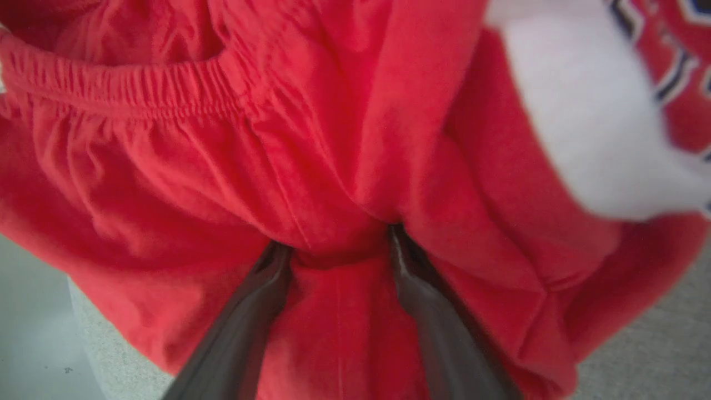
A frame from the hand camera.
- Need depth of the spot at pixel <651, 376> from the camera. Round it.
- Approximately 0.08 m
